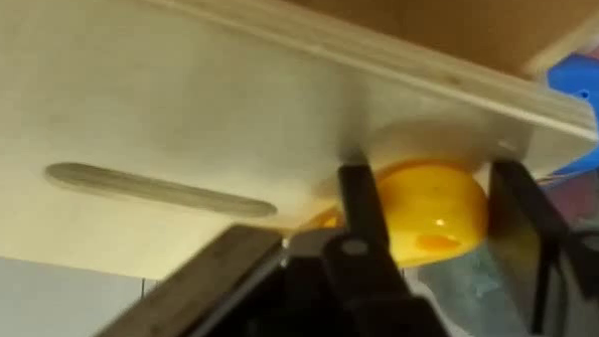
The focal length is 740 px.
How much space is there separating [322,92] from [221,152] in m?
0.033

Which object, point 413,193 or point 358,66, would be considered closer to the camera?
point 358,66

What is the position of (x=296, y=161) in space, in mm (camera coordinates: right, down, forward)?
(-1, -2, 167)

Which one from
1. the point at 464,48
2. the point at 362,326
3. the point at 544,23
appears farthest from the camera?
the point at 464,48

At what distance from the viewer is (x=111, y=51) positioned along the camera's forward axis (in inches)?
5.18

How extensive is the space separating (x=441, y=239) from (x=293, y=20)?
0.212ft

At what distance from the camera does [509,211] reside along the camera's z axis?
15.5cm

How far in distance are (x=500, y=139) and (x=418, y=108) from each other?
22mm

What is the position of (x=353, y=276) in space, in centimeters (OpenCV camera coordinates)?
(0.9, 1.7, 11.8)

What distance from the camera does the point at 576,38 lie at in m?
0.145

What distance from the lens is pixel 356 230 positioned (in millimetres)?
132

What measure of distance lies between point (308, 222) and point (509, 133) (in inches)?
2.48

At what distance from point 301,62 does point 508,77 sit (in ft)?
0.149

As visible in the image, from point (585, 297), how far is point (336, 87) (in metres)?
0.058

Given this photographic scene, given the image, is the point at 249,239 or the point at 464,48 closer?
the point at 249,239

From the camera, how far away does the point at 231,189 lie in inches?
7.16

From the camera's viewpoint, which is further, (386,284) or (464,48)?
(464,48)

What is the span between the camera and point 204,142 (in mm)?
160

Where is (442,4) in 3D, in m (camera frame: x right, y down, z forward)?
(0.036, -0.042, 0.185)

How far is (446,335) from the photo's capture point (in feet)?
0.316

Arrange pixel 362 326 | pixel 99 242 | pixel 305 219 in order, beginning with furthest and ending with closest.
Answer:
pixel 99 242
pixel 305 219
pixel 362 326

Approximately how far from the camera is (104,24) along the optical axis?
0.125m

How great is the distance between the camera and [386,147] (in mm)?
161
